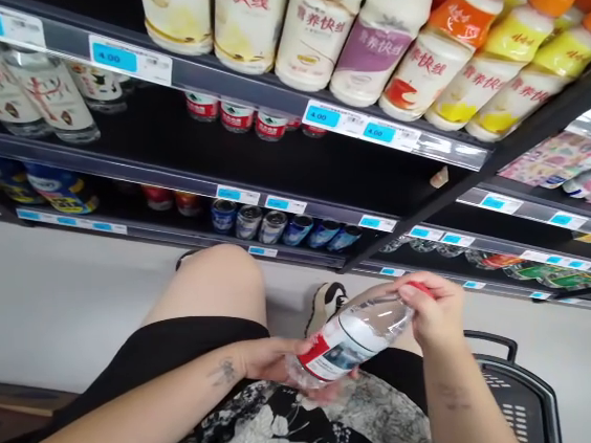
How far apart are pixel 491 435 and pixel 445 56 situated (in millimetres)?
503

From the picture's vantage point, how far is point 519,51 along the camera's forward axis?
33.5 centimetres

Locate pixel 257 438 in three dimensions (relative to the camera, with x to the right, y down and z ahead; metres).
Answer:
(-0.034, 0.258, 0.288)

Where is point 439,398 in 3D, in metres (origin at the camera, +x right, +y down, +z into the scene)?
(0.145, 0.237, 0.300)

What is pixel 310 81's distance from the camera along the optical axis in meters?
0.414

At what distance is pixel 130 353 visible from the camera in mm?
419

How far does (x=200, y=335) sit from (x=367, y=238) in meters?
0.576

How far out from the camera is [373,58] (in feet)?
1.215

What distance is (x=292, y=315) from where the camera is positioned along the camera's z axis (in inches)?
38.20

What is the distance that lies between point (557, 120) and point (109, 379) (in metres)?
0.678

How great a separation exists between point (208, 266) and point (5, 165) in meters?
0.596

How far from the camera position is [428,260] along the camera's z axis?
108.9cm

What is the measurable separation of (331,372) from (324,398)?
0.052 m

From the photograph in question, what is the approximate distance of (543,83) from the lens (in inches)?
14.26

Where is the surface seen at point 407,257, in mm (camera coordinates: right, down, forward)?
(383, 160, 1081)

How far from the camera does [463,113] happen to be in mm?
420

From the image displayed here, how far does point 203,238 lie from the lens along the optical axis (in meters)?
1.056

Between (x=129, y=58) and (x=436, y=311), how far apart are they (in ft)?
1.561
